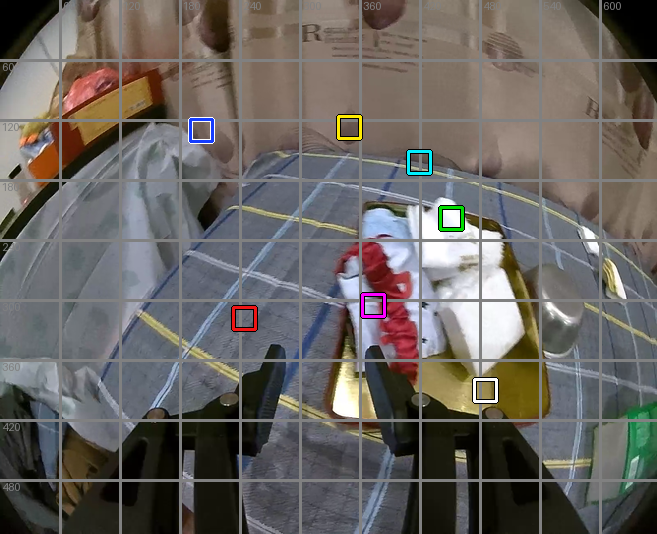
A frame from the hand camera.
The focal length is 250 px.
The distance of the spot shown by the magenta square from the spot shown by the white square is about 13.4 cm.
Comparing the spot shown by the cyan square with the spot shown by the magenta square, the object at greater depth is the spot shown by the cyan square.
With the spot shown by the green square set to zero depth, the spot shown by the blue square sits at 32.6 cm.
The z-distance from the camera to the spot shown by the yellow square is 44.4 cm.
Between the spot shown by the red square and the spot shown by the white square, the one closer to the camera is the spot shown by the white square.
